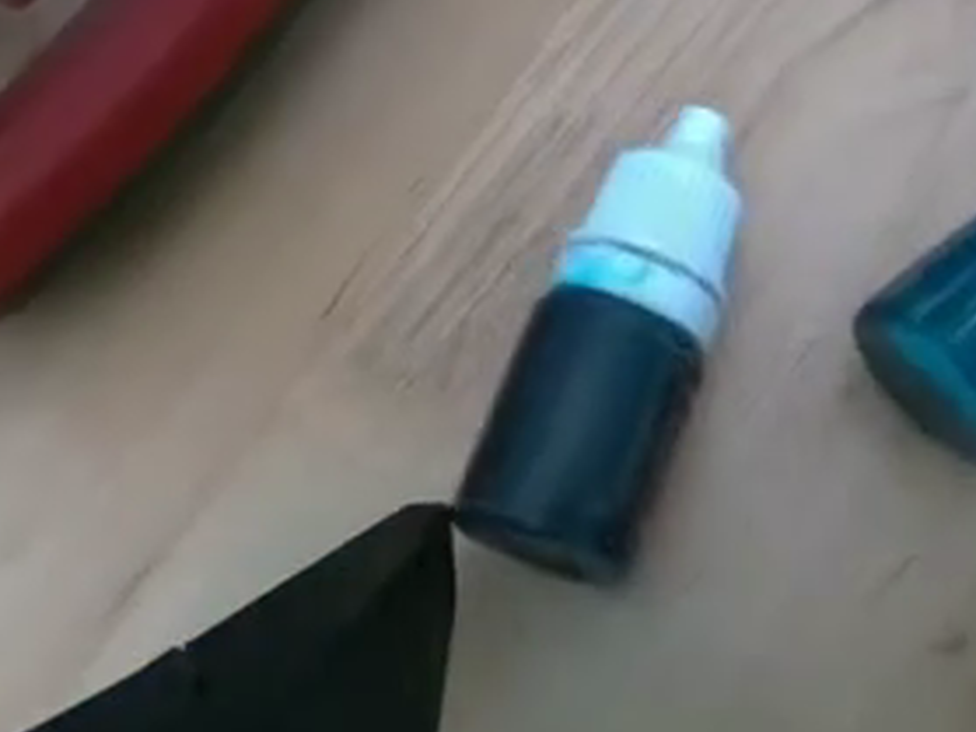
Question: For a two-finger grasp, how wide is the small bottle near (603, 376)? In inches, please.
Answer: 0.7in

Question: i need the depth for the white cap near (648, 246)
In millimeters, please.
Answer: 111mm

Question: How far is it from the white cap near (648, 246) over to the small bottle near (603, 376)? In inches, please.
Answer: 0.6in

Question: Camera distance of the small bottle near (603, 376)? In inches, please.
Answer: 4.2in

